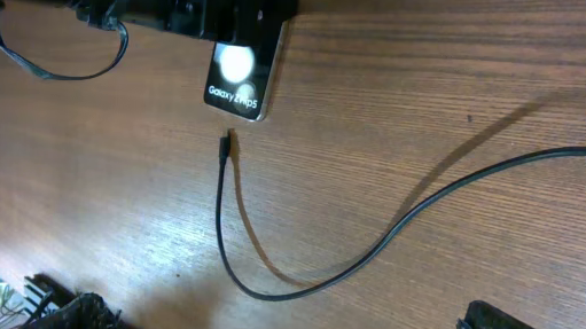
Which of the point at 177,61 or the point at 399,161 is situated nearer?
the point at 399,161

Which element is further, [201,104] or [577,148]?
[201,104]

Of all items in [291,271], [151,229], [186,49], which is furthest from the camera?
[151,229]

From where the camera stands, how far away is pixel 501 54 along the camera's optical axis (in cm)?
22.2

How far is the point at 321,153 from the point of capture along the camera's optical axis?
289mm

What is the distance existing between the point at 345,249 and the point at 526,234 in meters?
0.118

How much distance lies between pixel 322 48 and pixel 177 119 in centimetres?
17.5

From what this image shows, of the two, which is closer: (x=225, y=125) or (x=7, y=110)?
(x=225, y=125)

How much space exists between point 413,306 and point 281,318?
0.380 ft

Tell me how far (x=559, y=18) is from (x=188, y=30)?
213 mm

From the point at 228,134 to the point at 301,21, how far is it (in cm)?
11.7

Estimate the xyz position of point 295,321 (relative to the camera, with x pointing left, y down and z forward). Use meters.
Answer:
(-0.002, 0.131, 0.305)

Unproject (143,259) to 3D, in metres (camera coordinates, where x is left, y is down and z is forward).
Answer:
(0.171, 0.109, 0.419)

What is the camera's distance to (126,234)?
17.21 inches

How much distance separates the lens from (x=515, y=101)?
21.8 centimetres

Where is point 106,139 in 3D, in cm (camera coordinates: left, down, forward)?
(23.1, -3.1, 45.7)

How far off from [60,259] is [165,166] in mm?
286

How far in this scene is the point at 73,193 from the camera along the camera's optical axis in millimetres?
504

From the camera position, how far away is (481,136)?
22.8 centimetres

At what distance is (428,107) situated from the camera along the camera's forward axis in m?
0.245

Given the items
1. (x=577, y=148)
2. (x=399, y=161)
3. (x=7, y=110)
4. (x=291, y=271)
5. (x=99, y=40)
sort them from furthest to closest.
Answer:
(x=7, y=110), (x=99, y=40), (x=291, y=271), (x=399, y=161), (x=577, y=148)

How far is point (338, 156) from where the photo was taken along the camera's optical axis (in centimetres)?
28.1

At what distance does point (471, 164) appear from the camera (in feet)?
0.759
